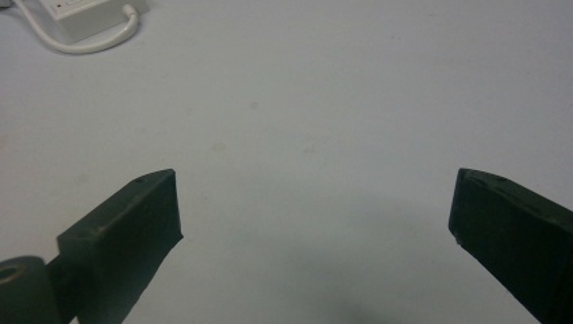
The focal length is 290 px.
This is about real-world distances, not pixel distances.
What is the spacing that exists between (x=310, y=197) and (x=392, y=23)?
0.196 metres

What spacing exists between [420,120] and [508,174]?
0.184 ft

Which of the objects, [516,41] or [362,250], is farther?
[516,41]

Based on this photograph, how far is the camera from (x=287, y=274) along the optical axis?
13.6cm

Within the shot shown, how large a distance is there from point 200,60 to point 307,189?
16.5 centimetres

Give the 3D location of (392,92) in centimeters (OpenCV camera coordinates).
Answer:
(7.5, -4.9, 20.6)

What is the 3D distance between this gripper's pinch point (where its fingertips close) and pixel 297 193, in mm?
52

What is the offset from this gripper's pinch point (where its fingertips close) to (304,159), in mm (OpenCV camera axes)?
(2, -8, 64)

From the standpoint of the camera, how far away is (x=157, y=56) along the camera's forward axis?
10.58 inches

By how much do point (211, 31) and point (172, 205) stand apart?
0.249 metres

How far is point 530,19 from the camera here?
0.807 ft

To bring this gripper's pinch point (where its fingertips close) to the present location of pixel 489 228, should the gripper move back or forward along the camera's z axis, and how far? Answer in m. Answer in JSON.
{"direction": "back", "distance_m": 0.036}

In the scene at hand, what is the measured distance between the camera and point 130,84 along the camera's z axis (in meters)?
0.244

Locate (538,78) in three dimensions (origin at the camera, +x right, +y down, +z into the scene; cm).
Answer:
(17.4, -5.7, 20.1)

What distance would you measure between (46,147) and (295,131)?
176 millimetres

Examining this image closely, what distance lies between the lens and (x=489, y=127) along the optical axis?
0.586 ft

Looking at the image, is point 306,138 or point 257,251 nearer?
point 257,251

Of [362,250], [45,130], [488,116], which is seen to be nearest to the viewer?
[362,250]

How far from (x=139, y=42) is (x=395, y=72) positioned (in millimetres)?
242

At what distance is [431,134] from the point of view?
0.179m

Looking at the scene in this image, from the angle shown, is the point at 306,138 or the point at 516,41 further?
the point at 516,41

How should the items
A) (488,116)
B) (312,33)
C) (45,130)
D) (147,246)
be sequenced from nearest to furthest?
(147,246) < (488,116) < (45,130) < (312,33)

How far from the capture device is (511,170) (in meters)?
0.159

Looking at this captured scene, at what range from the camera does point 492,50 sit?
225mm

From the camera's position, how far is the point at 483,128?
178 mm

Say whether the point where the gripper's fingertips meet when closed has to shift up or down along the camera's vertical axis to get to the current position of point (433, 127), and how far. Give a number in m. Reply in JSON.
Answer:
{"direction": "up", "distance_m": 0.028}

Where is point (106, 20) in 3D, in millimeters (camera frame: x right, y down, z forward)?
(-185, -145, 300)
